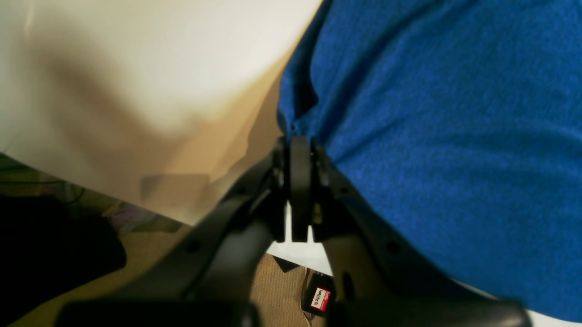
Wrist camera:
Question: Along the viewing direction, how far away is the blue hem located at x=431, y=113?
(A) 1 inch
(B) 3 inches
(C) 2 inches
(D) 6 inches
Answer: D

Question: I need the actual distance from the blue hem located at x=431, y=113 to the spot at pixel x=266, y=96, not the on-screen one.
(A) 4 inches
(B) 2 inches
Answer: A

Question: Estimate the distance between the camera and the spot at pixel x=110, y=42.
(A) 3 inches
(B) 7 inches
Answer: B

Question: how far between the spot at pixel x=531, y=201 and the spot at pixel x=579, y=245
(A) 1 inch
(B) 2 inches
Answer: B

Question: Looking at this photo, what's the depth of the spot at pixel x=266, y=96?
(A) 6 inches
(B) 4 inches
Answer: A

